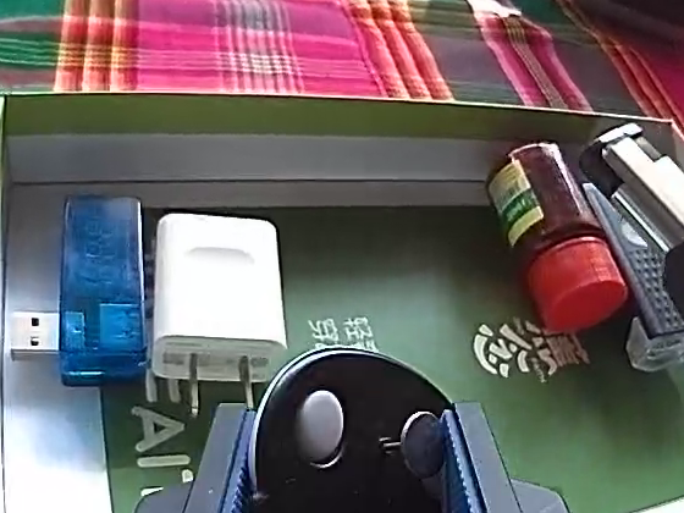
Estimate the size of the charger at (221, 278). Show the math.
Real size ≈ 4.3 cm
Edges: (217, 381), (224, 216)
Size in the image = √((224 − 217)² + (381 − 216)²) = 165 px
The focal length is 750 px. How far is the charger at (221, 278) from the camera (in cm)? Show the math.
Depth = focal length × real size / size in the image = 750 × 4.3 / 165 = 19.5 cm
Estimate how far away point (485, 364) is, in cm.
21.4
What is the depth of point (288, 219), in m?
0.23
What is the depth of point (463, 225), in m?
0.25
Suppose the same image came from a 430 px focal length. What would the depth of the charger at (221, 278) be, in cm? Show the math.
Depth = focal length × real size / size in the image = 430 × 4.3 / 165 = 11.2 cm
